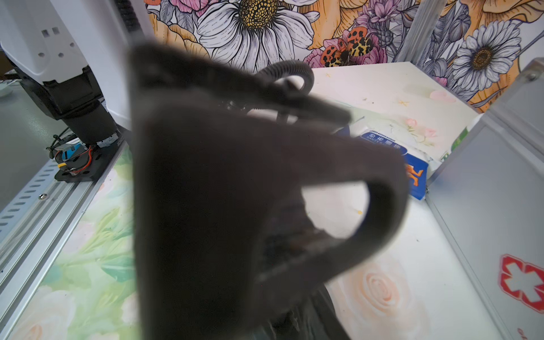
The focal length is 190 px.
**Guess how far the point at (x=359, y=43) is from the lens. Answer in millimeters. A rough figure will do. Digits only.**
545

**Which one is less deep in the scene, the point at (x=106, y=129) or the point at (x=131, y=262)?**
point at (x=131, y=262)

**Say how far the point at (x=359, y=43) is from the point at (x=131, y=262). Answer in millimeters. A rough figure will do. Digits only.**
700

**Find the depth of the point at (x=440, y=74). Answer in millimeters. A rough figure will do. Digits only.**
493

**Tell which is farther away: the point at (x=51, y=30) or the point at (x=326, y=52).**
point at (x=326, y=52)

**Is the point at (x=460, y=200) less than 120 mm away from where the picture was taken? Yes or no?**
No

